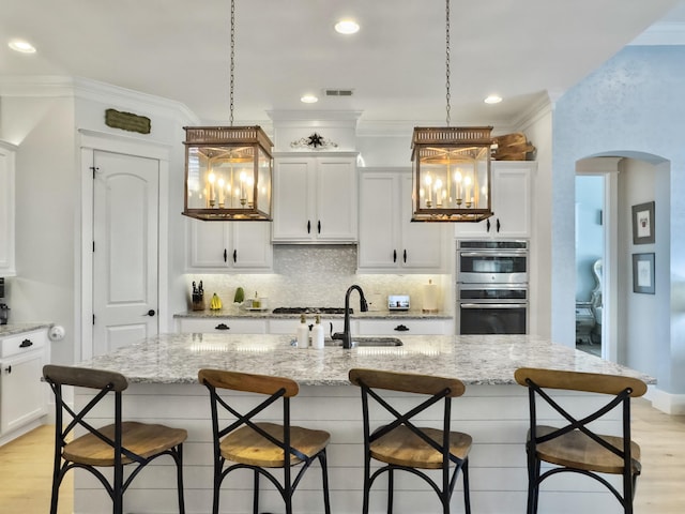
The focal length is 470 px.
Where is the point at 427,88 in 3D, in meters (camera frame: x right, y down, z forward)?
(0.75, -1.49, 4.16)

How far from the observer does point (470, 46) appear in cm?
335

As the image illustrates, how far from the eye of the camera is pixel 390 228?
4922mm

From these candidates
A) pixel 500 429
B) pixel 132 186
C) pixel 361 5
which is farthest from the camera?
pixel 132 186

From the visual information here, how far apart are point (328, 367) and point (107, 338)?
281cm

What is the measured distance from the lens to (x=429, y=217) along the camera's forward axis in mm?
2625

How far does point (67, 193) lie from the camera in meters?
4.08

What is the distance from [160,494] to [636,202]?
5.26m

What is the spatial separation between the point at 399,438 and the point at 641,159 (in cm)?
406

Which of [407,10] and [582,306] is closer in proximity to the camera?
[407,10]

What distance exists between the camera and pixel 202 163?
2.50 meters

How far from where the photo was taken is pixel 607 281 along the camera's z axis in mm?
5500

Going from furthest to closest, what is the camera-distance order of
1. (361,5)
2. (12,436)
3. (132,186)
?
(132,186), (12,436), (361,5)

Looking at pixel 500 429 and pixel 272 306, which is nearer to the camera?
pixel 500 429

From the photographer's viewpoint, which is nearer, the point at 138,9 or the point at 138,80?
the point at 138,9

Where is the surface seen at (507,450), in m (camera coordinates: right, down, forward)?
(0.84, 0.98, 2.38)

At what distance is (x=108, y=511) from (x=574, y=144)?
14.8 feet

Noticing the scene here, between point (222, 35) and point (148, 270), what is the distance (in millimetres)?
2322

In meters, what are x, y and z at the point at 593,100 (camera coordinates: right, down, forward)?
(2.33, -1.46, 4.38)

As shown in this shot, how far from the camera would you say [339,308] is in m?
5.11

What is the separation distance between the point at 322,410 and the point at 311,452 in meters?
0.39

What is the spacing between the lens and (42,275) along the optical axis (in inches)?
160

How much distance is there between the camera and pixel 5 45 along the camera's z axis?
3402 millimetres
